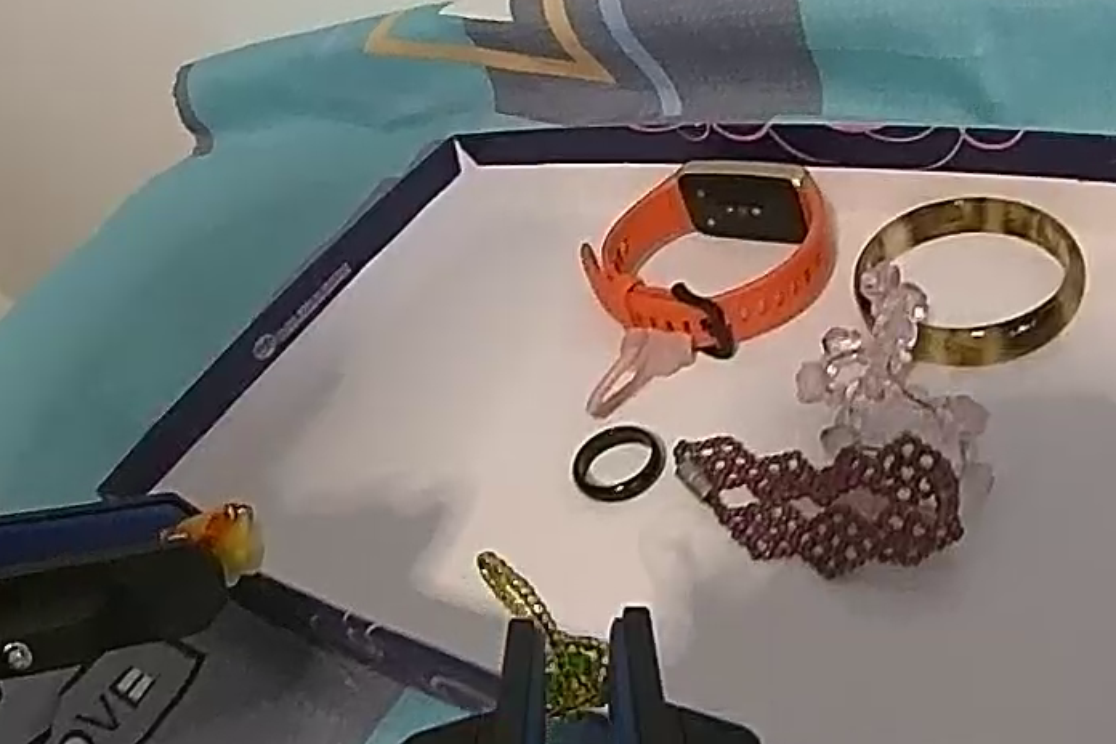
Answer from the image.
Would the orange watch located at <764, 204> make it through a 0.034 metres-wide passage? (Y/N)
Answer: N
